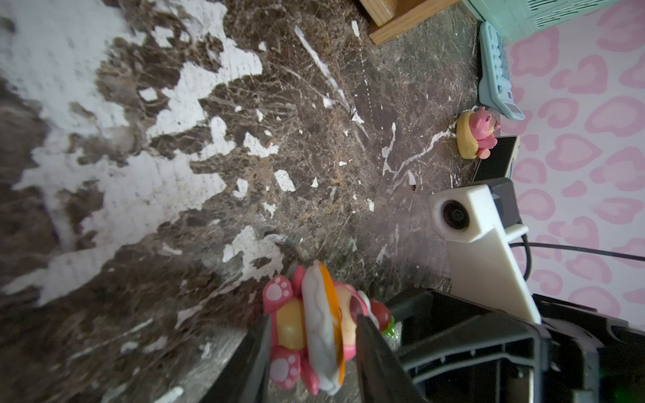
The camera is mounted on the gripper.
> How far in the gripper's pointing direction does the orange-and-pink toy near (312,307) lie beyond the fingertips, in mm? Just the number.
5
